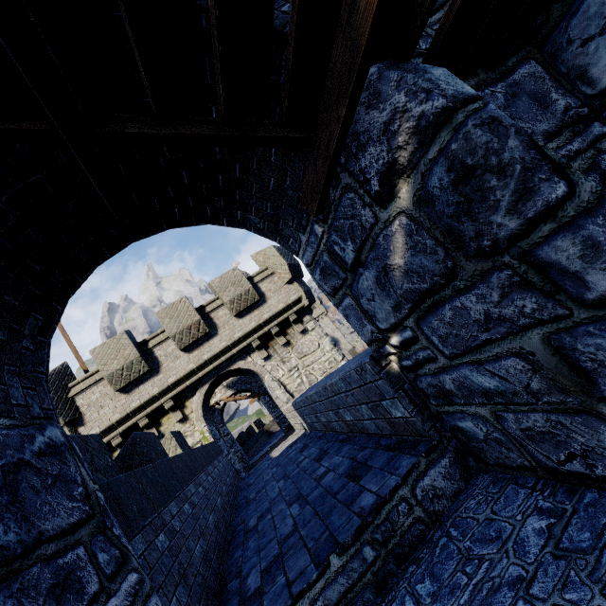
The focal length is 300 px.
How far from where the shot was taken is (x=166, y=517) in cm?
348

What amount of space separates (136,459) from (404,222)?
6931 millimetres

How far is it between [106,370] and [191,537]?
9.18 metres

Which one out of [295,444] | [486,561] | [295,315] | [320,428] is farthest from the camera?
[295,315]

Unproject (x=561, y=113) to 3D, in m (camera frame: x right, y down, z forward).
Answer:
(1.75, -1.29, 2.06)

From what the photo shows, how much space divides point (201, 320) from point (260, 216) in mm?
9710

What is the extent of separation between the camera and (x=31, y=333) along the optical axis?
267 centimetres

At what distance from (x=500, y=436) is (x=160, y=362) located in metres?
11.9

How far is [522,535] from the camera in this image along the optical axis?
207cm

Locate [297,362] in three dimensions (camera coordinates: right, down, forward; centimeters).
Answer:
(-23, 257, 1317)

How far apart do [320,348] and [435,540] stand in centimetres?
1099

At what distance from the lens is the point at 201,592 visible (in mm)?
3133

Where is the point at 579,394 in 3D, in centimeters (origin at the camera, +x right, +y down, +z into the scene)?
(154, 51, 169)

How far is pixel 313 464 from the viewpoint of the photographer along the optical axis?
5.62m

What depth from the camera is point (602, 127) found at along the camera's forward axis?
2.00 meters

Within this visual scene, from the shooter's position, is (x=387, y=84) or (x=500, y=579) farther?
(x=500, y=579)

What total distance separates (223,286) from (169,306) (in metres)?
2.31

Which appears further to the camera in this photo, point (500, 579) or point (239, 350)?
point (239, 350)

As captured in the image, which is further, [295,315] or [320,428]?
[295,315]

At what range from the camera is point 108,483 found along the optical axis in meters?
2.83

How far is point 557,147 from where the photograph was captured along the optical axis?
1.93 meters

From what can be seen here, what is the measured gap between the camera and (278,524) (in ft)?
13.7

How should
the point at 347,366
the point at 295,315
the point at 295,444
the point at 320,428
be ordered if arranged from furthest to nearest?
the point at 295,315 > the point at 295,444 > the point at 320,428 > the point at 347,366
